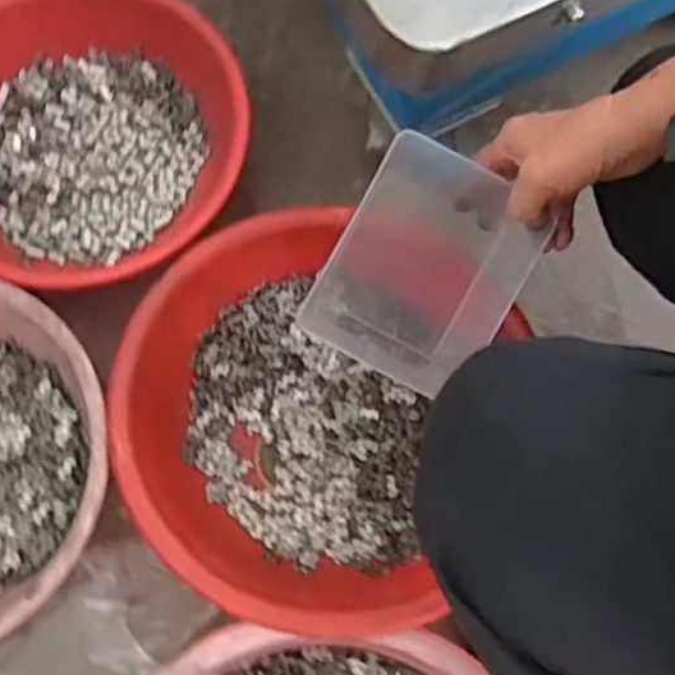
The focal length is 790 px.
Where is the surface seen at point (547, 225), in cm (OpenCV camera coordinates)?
(14.6, -7.8, 55.7)

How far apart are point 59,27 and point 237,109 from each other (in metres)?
0.217

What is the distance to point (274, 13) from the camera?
821 millimetres

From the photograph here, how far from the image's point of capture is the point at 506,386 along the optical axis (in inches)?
14.39

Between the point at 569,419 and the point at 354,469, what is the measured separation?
34.6 centimetres

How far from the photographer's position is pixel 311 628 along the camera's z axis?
548 millimetres

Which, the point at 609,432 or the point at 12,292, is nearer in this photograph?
the point at 609,432

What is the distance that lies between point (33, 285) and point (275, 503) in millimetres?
273

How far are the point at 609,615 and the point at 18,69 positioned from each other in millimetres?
716

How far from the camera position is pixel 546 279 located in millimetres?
765

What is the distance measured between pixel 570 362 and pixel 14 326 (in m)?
0.493

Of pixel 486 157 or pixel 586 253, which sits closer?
pixel 486 157

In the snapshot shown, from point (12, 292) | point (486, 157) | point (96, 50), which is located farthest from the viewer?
point (96, 50)

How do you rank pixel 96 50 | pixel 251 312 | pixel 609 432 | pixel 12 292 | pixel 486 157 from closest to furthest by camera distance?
pixel 609 432
pixel 486 157
pixel 12 292
pixel 251 312
pixel 96 50

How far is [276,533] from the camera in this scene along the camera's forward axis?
2.170 ft

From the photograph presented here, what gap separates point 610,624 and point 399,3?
0.392 metres

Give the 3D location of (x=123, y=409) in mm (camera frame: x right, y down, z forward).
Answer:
(-163, 55, 588)

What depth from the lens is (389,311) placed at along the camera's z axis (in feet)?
2.356

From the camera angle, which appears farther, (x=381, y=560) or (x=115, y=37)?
(x=115, y=37)

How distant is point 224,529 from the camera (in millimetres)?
642

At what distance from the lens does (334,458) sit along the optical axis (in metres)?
0.685

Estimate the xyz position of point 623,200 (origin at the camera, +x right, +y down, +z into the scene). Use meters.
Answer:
(0.205, -0.099, 0.580)

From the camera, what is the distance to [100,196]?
74.9cm
